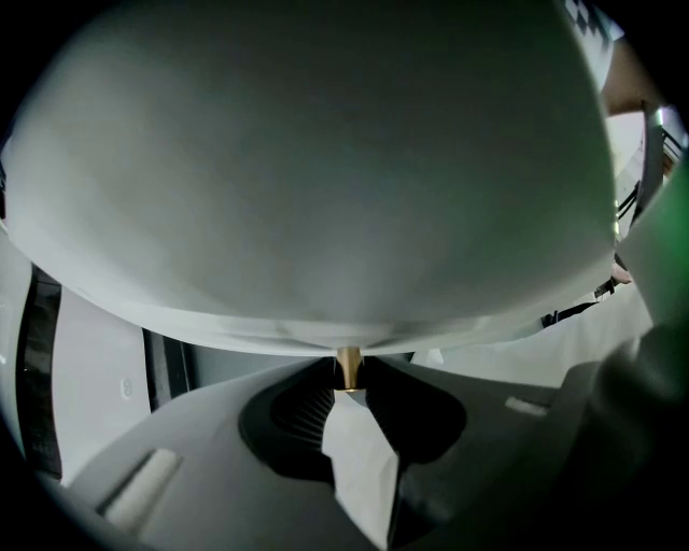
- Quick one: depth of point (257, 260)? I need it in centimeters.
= 6.5
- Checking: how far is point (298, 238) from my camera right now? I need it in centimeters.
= 6.2
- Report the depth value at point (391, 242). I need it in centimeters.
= 6.6
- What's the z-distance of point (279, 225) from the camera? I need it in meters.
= 0.058
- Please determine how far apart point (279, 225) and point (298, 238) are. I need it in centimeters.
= 0.9
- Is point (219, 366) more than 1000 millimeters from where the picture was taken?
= No
